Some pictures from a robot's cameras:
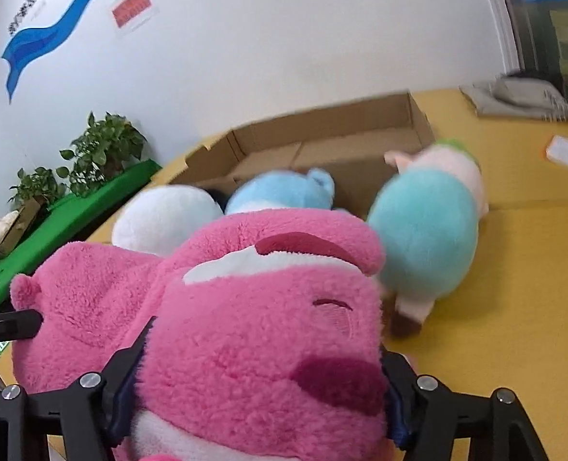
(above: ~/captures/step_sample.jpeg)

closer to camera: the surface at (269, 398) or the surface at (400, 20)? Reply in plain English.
The surface at (269, 398) is the nearer one.
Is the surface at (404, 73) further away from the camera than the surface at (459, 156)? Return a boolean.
true
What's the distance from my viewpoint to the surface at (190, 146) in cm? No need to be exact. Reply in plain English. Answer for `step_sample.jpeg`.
I'd say 127 centimetres.
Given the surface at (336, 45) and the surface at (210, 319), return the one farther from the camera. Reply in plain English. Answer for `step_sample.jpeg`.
The surface at (336, 45).
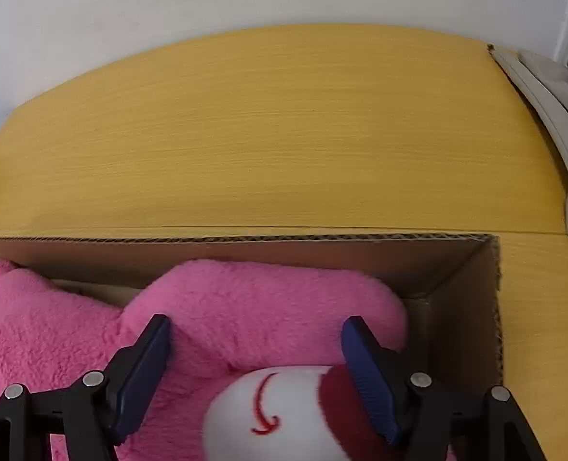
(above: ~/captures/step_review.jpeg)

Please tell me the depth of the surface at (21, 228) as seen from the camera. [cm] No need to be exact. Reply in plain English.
Its depth is about 26 centimetres.
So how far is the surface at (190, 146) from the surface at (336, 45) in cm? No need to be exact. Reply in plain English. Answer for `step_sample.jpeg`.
Straight line: 79 centimetres.
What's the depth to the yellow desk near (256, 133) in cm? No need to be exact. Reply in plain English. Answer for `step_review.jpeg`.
Roughly 27 centimetres from the viewpoint.
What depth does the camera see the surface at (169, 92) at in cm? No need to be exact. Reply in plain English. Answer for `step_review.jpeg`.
Approximately 34 centimetres.
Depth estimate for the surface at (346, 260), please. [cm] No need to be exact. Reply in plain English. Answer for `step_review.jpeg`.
The depth is 13 centimetres.
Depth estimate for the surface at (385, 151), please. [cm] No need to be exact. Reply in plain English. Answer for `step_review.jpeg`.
Roughly 24 centimetres from the viewpoint.
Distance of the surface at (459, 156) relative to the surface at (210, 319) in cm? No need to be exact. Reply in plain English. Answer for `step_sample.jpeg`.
Somewhere around 26 centimetres.
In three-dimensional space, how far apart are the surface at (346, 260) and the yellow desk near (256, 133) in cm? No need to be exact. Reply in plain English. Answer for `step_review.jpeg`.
Around 19 centimetres, point to point.
